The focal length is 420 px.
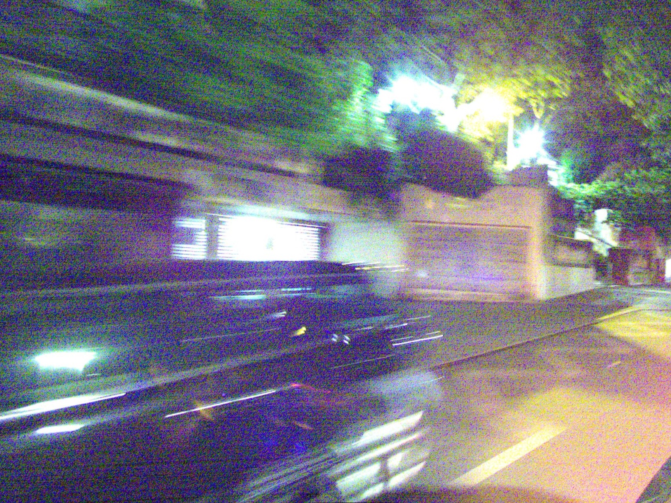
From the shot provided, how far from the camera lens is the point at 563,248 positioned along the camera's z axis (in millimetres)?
13023

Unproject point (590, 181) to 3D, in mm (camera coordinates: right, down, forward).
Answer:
(13225, -3501, 20988)

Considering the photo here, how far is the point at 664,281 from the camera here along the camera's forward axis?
18.5 metres

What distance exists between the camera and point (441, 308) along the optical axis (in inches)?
403

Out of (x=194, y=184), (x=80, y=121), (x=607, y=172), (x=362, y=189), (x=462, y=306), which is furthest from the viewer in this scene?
(x=607, y=172)

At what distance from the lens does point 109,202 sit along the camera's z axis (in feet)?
22.8

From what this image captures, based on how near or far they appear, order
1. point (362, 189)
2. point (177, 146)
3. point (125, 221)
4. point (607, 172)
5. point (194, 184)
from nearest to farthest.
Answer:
1. point (177, 146)
2. point (125, 221)
3. point (194, 184)
4. point (362, 189)
5. point (607, 172)

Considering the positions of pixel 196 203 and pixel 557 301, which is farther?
pixel 557 301

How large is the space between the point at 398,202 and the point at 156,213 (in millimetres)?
6967

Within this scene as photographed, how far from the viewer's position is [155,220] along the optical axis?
7.40 meters

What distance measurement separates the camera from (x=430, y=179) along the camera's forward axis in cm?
1193

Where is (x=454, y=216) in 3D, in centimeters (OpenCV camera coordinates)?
(351, -99, 1203)

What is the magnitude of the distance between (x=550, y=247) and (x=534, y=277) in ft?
3.73

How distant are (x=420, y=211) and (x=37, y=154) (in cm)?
901

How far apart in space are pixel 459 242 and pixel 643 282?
437 inches

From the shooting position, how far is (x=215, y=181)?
9.67 meters

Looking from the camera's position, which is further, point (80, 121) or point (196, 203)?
point (196, 203)

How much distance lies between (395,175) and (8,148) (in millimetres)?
9228

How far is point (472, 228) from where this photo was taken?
12.1m

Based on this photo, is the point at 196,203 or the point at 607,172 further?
the point at 607,172

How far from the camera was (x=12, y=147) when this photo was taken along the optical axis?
6078mm

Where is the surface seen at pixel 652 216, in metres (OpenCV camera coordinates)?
(14.75, -1.57, 18.75)

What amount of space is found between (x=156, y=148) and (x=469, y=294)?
9340 millimetres
